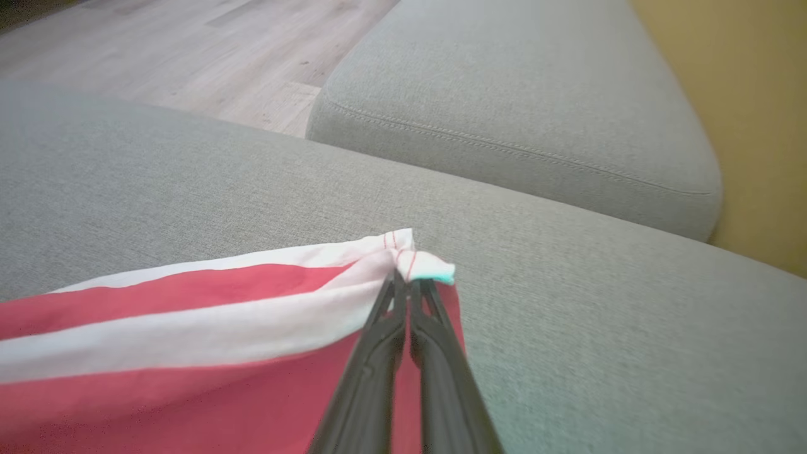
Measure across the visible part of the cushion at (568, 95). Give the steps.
Real size: about 49.8 cm
Edges: (360, 42), (702, 130)
Size in pixels = sqrt((702 - 360)^2 + (130 - 42)^2) = 353 px
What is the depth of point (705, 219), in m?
0.362
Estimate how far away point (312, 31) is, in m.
1.326
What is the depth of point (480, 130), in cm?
36.7
